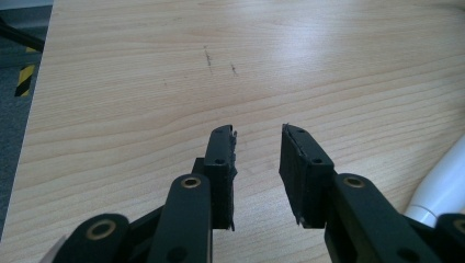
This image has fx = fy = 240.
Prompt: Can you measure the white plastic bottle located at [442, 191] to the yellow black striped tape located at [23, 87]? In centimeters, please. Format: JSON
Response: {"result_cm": 133.8}

